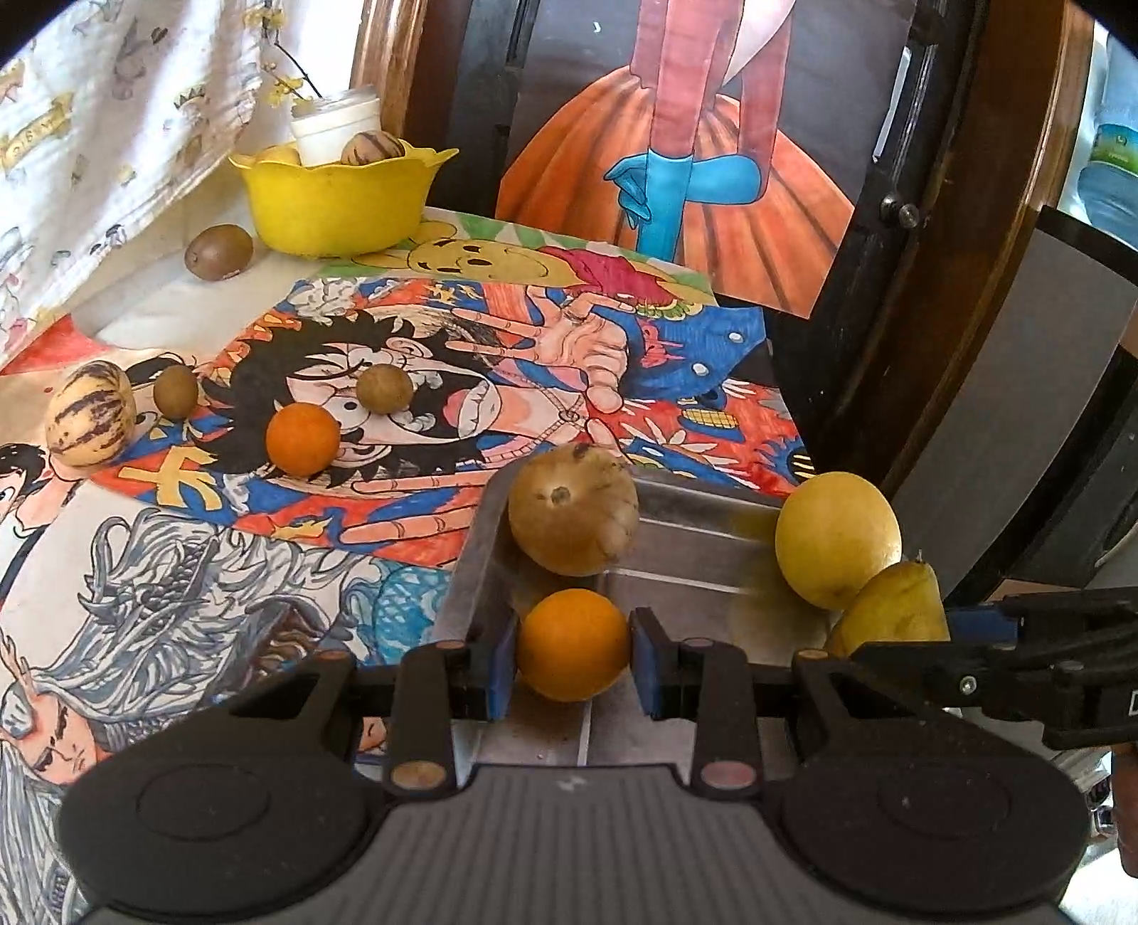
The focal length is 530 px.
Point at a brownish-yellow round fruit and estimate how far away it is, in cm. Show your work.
Pixel: (575, 511)
Edge pixels: (560, 446), (586, 575)
Size in pixels = √((586 - 560)² + (575 - 446)²) = 132 px
Real size ≈ 4.7 cm
Distance = focal length · real size / size in pixels = 530 · 4.7 / 132 = 18.9 cm
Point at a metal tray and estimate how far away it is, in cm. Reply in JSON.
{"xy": [701, 563], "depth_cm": 21.6}
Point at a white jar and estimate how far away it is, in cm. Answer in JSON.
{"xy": [326, 123], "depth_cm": 32.1}
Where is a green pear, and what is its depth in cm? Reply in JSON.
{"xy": [898, 605], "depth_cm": 14.4}
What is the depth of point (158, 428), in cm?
20.6
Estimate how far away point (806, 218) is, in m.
0.751
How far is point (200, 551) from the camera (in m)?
0.161
